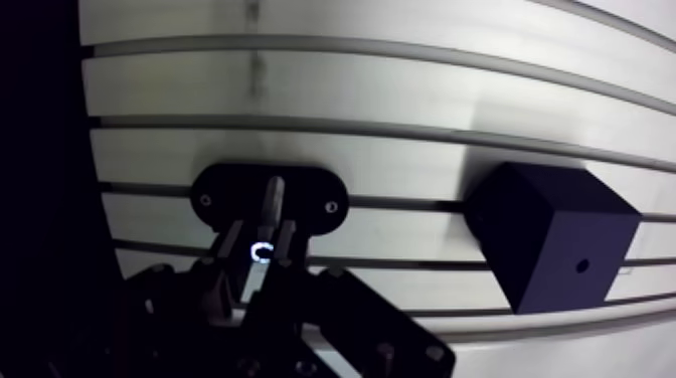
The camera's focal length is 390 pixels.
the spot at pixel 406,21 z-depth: 203 millimetres
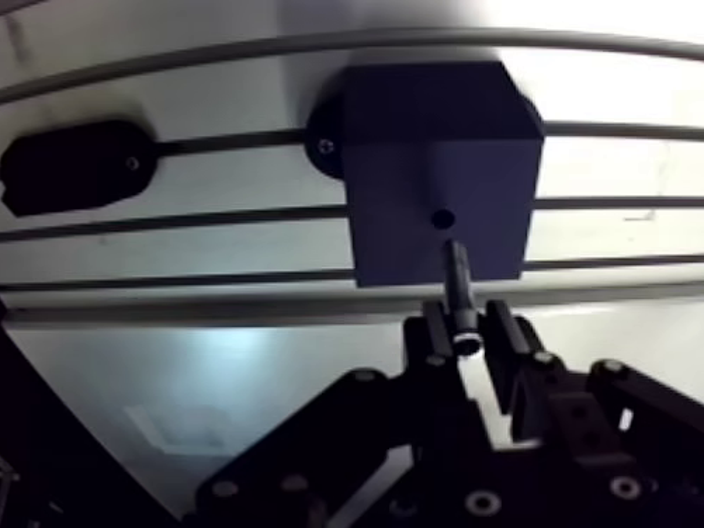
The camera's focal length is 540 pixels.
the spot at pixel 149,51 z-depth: 230 millimetres
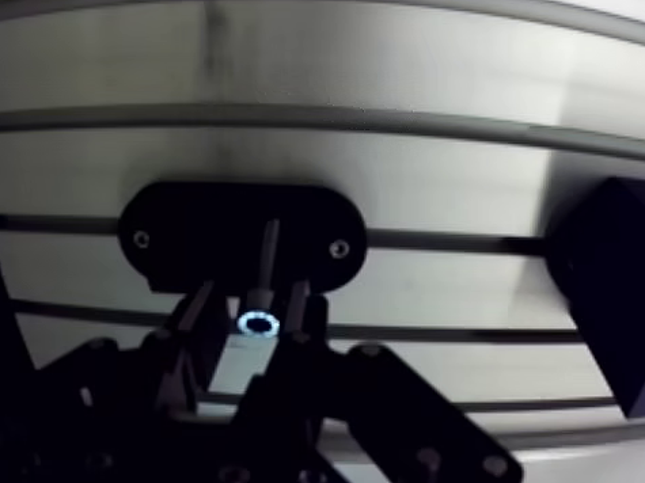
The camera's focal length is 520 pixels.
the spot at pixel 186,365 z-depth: 134 millimetres
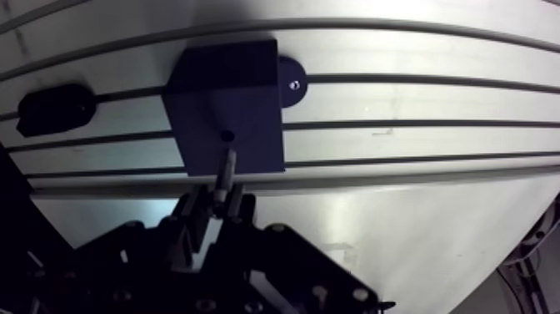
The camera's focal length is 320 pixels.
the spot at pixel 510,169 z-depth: 338 millimetres
